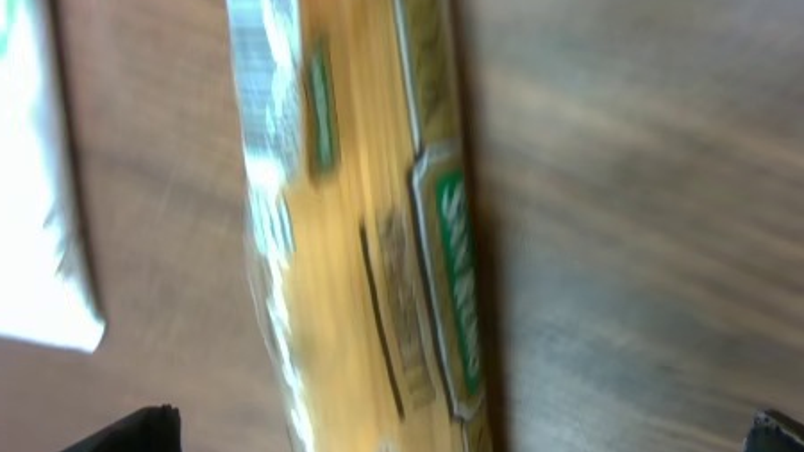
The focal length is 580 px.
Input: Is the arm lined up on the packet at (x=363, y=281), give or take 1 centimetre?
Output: No
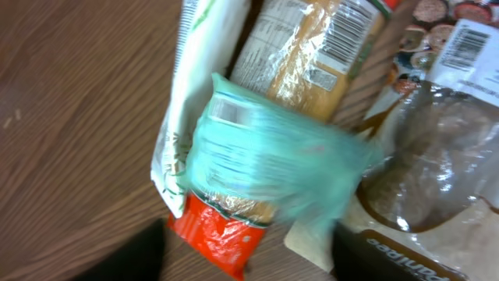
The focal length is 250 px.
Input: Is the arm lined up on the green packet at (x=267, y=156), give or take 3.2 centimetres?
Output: Yes
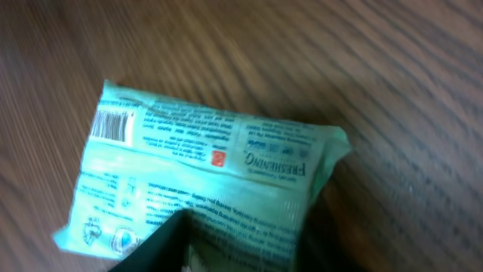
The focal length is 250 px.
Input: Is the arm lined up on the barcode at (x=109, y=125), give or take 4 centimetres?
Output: No
